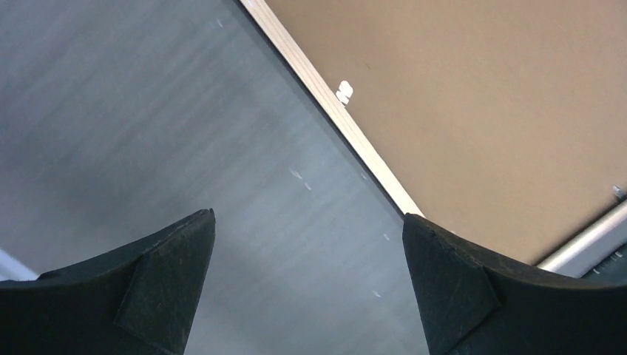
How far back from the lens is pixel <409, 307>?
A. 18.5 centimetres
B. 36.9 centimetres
B. 36.9 centimetres
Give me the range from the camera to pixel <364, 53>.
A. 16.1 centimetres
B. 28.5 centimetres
B. 28.5 centimetres
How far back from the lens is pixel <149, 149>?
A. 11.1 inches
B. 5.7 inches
A. 11.1 inches
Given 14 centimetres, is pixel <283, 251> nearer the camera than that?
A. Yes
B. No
B. No
